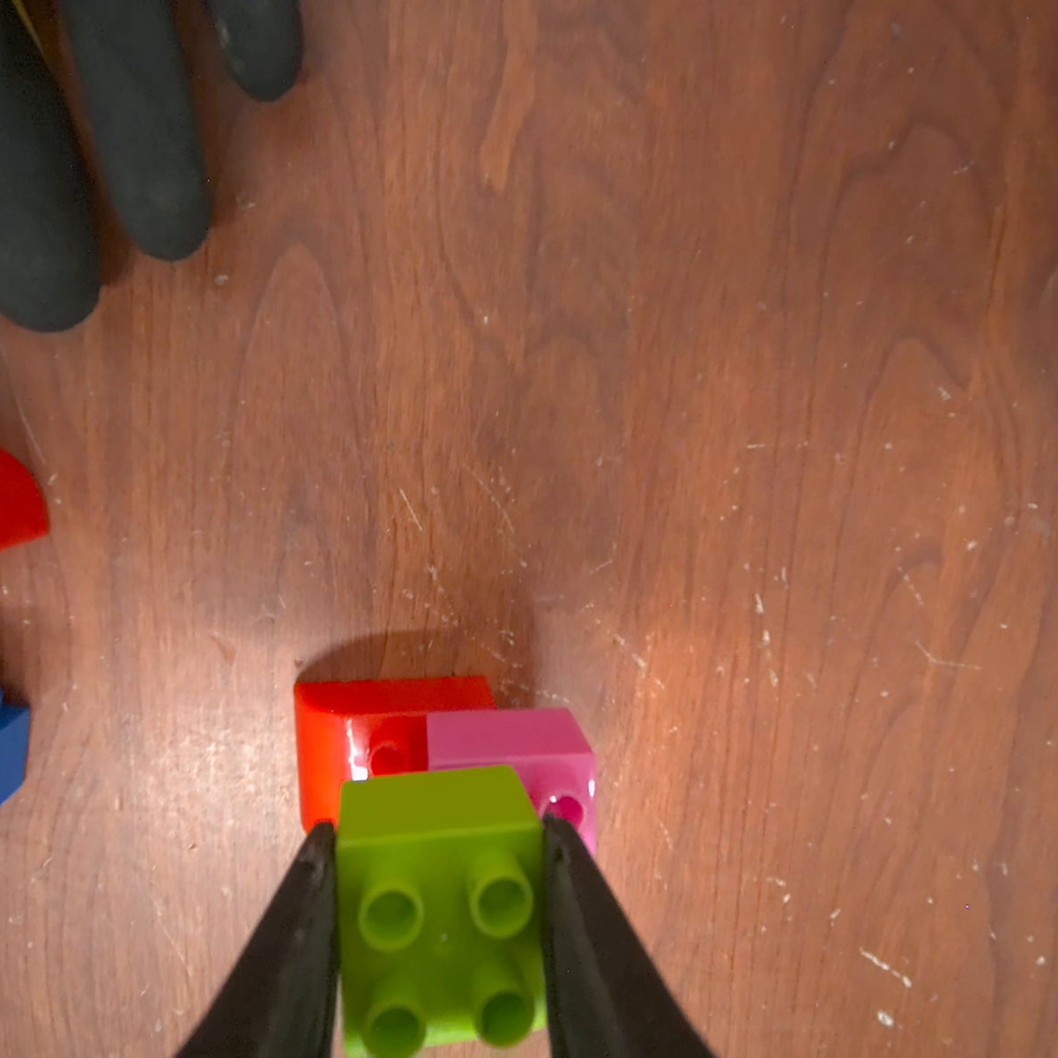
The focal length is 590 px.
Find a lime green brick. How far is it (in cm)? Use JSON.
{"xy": [437, 843], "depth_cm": 8.4}
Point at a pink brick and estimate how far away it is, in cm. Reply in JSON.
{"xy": [532, 740], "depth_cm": 12.3}
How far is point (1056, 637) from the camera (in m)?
0.163
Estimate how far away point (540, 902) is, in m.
0.085
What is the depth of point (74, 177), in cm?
12.0
